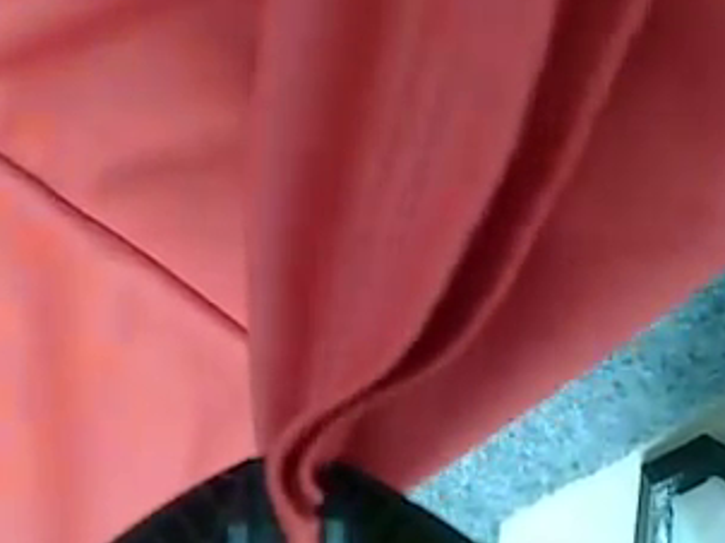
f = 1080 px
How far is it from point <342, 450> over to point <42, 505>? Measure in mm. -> 80 millimeters
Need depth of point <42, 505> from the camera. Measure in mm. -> 198 millimeters
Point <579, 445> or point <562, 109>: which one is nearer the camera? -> point <562, 109>
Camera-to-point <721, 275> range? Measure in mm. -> 181 millimeters
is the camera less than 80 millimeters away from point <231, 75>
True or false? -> false
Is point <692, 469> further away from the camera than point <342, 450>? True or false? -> true
